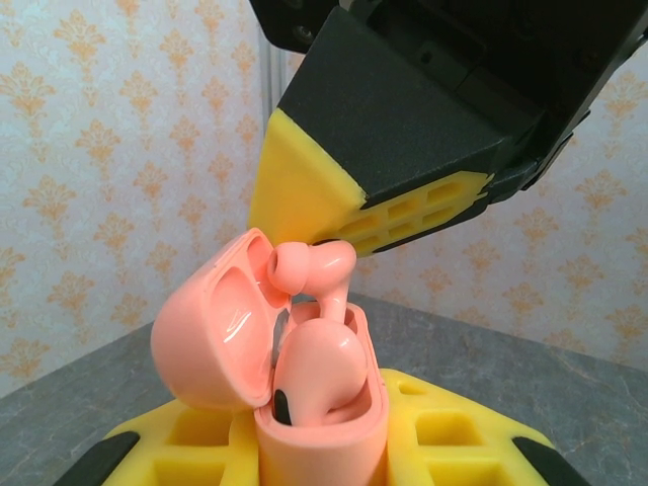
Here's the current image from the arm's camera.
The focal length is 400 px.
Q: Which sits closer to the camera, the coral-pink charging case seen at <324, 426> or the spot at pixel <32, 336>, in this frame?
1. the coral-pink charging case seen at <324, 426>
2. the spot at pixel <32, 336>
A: 1. the coral-pink charging case seen at <324, 426>
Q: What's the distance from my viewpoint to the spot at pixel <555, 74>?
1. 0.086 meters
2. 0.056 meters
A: 1. 0.086 meters
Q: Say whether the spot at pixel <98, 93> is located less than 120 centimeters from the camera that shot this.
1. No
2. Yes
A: 2. Yes
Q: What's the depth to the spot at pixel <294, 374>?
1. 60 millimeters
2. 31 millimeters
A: 1. 60 millimeters
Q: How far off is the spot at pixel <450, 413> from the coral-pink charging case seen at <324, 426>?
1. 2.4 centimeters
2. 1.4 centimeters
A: 1. 2.4 centimeters
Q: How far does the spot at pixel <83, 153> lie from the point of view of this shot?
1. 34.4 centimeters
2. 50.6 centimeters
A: 2. 50.6 centimeters
